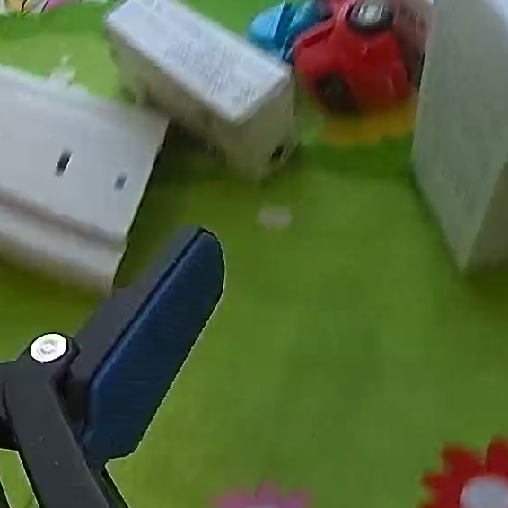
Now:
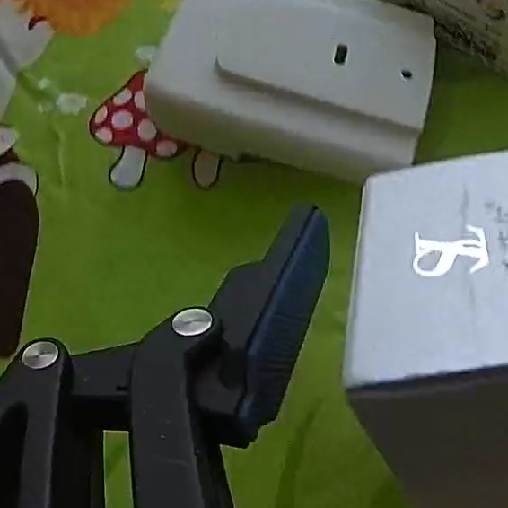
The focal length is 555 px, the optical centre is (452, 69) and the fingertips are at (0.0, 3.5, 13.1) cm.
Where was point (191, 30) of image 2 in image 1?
out of view
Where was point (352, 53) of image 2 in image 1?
[73, 161]
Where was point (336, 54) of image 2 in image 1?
[59, 162]
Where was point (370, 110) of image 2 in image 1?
[78, 221]
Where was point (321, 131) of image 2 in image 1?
[40, 239]
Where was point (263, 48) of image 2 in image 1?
[0, 156]
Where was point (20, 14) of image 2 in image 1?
out of view
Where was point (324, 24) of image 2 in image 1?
[57, 131]
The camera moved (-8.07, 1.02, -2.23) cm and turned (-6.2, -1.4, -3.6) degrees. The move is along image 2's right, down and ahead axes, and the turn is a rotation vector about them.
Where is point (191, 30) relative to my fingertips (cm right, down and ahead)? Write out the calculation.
In image 1: out of view, so can't triangulate
Depth ≈ 15.1 cm
Right of the camera ≈ -7.7 cm
Down from the camera ≈ -1.2 cm
Offset = (right, down, depth) - fingertips = (-7.7, -1.2, 15.1) - (0.0, 3.5, 13.1) = (-7.7, -4.7, 2.0) cm
Is that point where the fingertips would close? no
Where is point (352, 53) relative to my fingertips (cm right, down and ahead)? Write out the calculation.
In image 1: (73, 161)
Lens distortion: too large to triangulate
Depth ≈ 16.3 cm
Right of the camera = (x - centre x) × depth / focal length = (352 - 452) × 16.3 / 555 = -2.9 cm
Down from the camera = (y - centre y) × depth / focal length = (53 - 69) × 16.3 / 555 = -0.5 cm
Offset = (right, down, depth) - fingertips = (-2.9, -0.5, 16.3) - (0.0, 3.5, 13.1) = (-2.9, -4.0, 3.2) cm
Is that point where the fingertips would close? no
